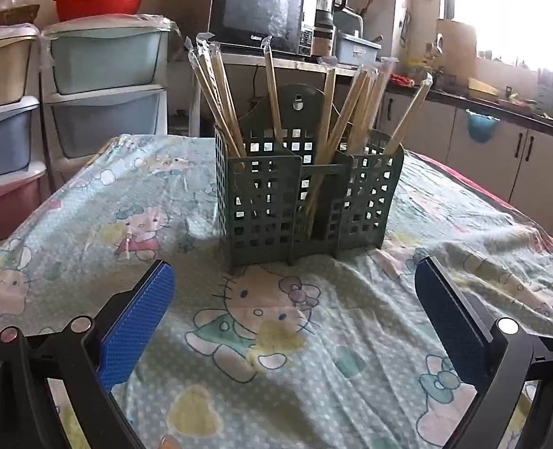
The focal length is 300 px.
In the depth comparison of the surface at (x=136, y=406) and the surface at (x=78, y=9), the closer one is the surface at (x=136, y=406).
From the viewpoint of this photo, the surface at (x=172, y=266) is 26.3 cm away.
The estimated depth of the surface at (x=277, y=36) from the camera is 83.7 cm.
Of the surface at (x=503, y=25) and the surface at (x=89, y=250), the shallower in depth is the surface at (x=89, y=250).
The distance from the camera to the surface at (x=63, y=105) comes out to 50.6 cm.
